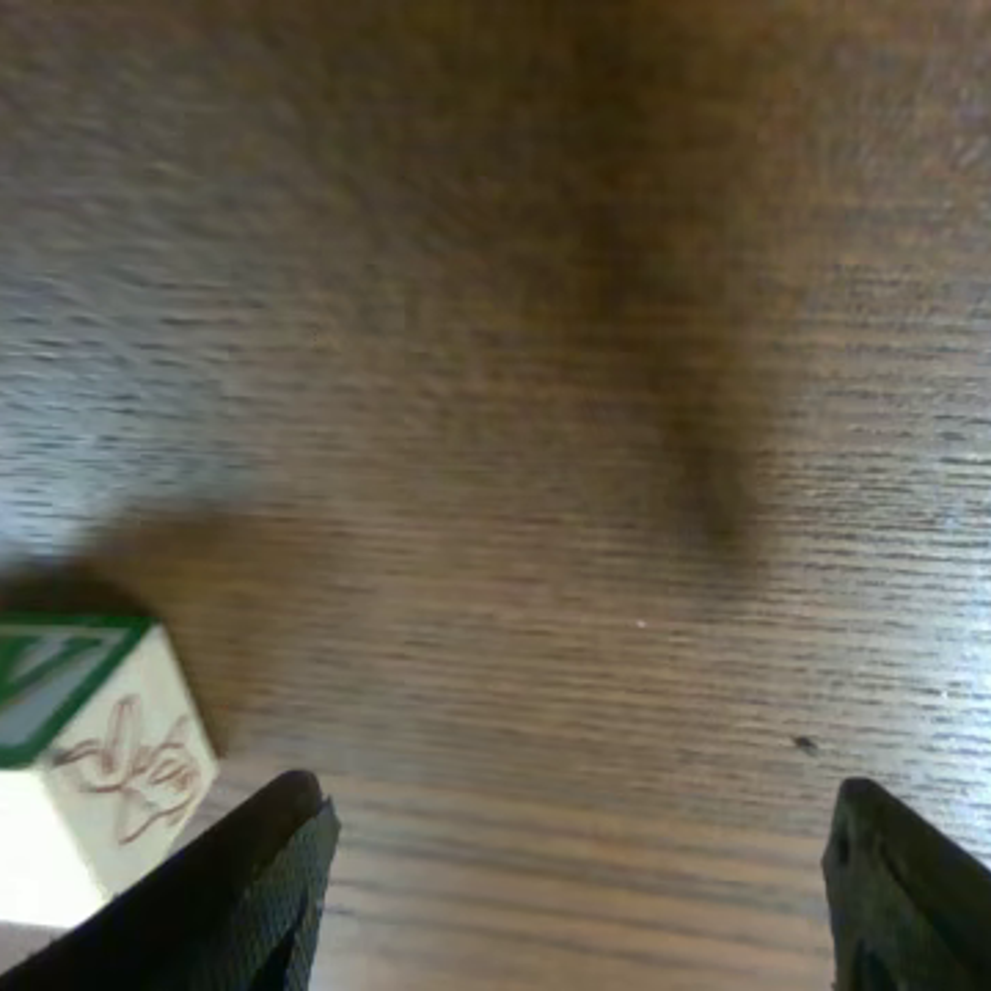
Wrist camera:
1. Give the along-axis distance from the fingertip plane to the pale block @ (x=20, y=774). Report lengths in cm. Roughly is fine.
1 cm
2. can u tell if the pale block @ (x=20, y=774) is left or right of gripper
Left
